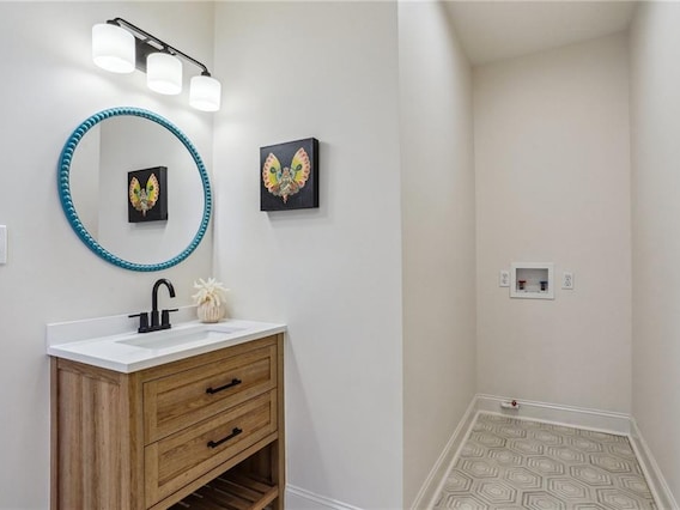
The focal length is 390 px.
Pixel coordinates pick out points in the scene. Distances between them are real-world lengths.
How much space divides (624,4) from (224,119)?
2.36m

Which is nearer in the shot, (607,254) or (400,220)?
(400,220)

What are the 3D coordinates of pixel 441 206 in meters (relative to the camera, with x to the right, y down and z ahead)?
(0.55, -0.26, 2.09)

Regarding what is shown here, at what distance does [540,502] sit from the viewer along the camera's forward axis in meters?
1.79

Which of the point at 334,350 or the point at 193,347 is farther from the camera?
the point at 334,350

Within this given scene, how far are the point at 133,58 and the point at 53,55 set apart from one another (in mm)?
268

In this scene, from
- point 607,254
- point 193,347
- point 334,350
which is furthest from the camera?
point 607,254

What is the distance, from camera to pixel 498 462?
84.5 inches

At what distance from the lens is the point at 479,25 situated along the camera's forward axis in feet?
7.85

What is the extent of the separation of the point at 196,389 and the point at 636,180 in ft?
8.66

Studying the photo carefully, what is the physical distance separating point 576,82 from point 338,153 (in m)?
2.00

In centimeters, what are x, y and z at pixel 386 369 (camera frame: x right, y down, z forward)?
(19, 47, 159)

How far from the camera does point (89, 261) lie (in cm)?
159

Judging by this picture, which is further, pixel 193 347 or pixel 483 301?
pixel 483 301

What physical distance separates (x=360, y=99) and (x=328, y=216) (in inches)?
20.1

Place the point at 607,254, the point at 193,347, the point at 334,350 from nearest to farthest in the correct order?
the point at 193,347 < the point at 334,350 < the point at 607,254

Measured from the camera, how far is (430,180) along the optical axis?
6.31 feet

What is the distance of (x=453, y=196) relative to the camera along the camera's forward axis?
233 centimetres

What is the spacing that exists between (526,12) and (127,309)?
8.80ft

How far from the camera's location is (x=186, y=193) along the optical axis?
78.0 inches

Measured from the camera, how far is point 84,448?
135cm

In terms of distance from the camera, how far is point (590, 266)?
2.56 metres

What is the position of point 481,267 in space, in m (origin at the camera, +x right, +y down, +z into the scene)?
(1.08, 0.10, 2.91)
